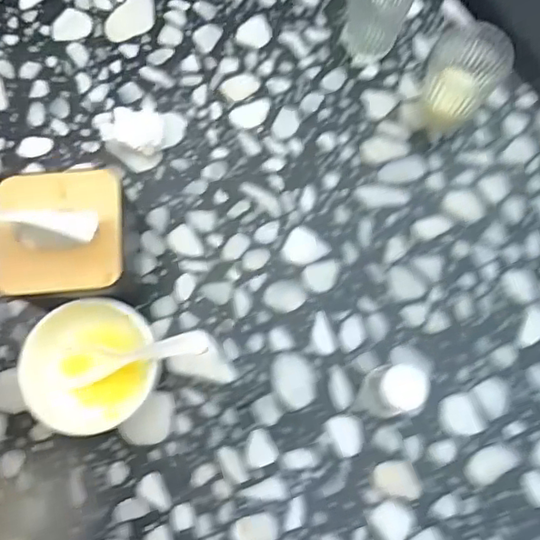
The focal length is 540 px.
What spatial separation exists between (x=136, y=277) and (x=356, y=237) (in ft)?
0.734

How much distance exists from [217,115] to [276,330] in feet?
0.781

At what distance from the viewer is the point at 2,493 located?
1.609 ft

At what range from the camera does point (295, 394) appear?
50.5 centimetres

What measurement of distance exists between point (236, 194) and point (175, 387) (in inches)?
8.00

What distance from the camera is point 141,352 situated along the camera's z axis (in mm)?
460

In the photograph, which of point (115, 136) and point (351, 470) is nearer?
point (351, 470)

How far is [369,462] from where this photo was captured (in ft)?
1.610

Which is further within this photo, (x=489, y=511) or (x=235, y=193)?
(x=235, y=193)

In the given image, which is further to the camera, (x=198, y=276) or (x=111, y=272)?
(x=198, y=276)

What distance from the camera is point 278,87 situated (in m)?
0.586

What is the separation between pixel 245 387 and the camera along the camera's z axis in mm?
509

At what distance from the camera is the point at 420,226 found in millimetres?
546

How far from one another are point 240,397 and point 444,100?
35.0 cm

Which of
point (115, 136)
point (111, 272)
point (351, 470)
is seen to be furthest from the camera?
point (115, 136)

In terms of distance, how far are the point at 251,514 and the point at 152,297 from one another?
0.724 ft

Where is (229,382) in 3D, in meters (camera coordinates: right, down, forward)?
(-0.038, 0.106, 0.510)

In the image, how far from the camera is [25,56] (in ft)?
1.948

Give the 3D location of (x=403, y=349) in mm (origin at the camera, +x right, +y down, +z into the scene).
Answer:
(127, 76, 514)

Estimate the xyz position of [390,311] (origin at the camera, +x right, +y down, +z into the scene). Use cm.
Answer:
(11.7, 4.0, 52.5)

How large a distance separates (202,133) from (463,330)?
332 mm

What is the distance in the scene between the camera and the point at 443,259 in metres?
0.538

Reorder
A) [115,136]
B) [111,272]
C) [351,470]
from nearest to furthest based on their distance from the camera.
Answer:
[111,272] → [351,470] → [115,136]
